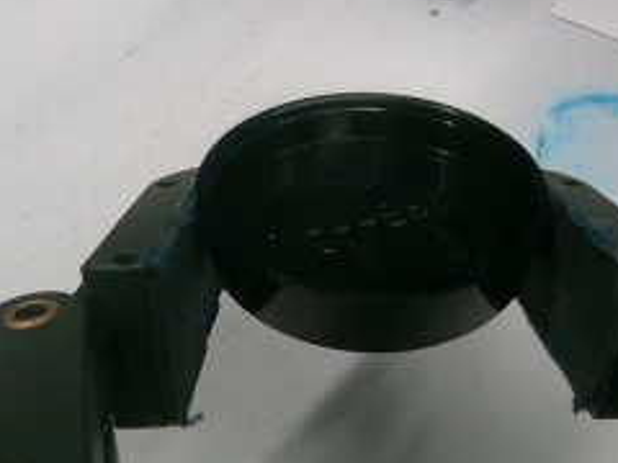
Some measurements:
Input: Taking depth into account, what's the distance between the spot at column 444, row 423 and the spot at column 196, row 201?
Output: My estimate is 81 millimeters.
Input: What's the distance from my viewpoint to the spot at column 402, row 366?
Output: Close to 135 millimeters.
Input: For the log: distance between the spot at column 289, row 363 and the spot at column 196, row 435?
Output: It comes to 27 millimeters.
Input: Distance, the spot at column 402, row 366 to the spot at column 297, row 417?
Output: 28 millimeters
Input: Is the camera more than 220 millimeters away from the spot at column 297, row 417? Reply YES or NO.
Output: NO.
Input: Distance of the spot at column 196, row 201 from camera < 190 millimeters? Reply YES or NO.
Output: YES.
